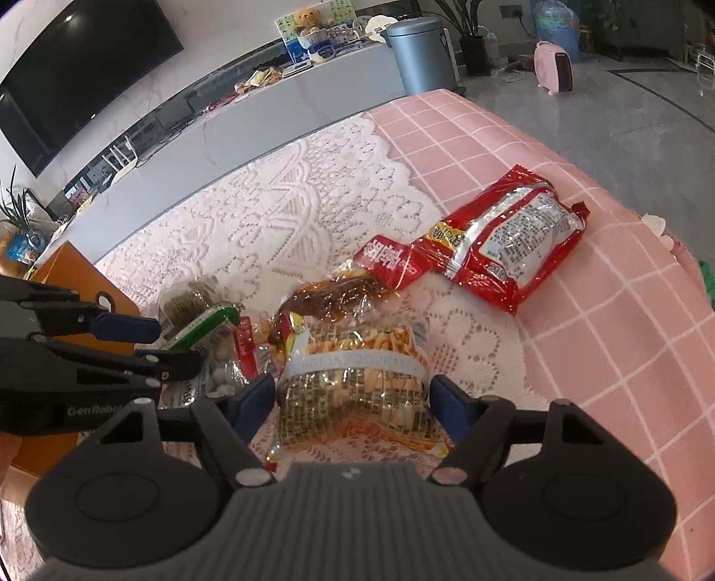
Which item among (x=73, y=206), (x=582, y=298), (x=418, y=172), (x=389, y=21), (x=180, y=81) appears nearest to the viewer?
(x=582, y=298)

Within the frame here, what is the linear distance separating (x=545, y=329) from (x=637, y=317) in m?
0.062

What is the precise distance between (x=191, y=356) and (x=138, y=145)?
1.889 m

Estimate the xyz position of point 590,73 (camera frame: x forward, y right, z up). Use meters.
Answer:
(1.134, 1.287, 1.228)

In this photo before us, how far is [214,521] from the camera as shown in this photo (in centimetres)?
4.5

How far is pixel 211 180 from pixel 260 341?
158.4 centimetres

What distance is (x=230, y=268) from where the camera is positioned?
0.959ft

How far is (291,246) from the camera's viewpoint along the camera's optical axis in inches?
11.04

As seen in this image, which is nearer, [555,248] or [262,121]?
[555,248]

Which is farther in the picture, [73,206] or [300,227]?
[73,206]

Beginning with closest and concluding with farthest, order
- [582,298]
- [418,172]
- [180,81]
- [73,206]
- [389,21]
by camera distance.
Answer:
[582,298]
[418,172]
[389,21]
[180,81]
[73,206]

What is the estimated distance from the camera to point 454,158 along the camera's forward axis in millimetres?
284

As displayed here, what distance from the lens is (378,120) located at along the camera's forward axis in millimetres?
383

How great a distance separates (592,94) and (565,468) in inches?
67.39

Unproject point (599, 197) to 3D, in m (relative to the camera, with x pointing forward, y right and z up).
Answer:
(0.200, 0.193, 0.080)

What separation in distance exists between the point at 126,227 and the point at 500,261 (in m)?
1.944

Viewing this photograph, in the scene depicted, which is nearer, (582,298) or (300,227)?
(582,298)

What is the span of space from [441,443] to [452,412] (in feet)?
0.076

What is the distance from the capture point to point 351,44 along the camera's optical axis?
123.0 centimetres

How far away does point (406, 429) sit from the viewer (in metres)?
0.117

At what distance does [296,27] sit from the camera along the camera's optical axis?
1.202 meters

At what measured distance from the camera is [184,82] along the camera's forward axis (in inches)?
50.61

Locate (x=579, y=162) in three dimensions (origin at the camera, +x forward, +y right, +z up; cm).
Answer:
(78.7, 69.8, 42.6)
